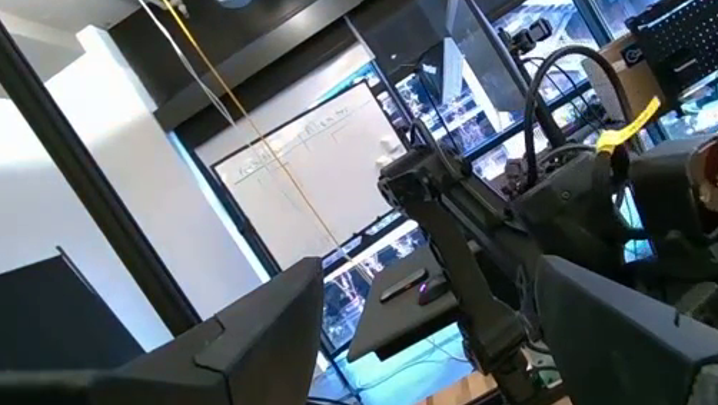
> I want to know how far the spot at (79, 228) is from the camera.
Around 3042 mm.
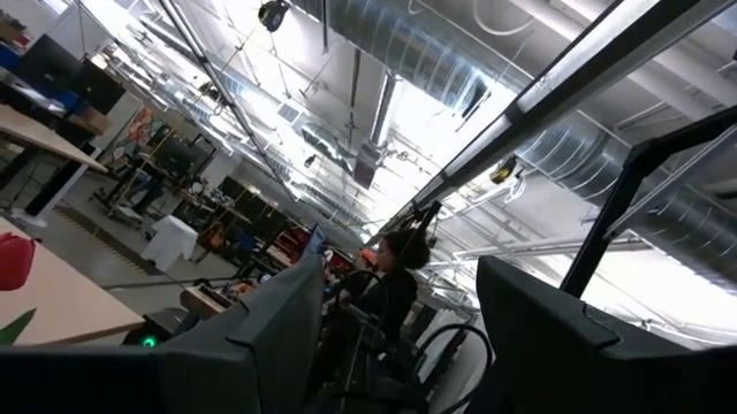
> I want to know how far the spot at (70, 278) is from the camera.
Around 1053 mm.
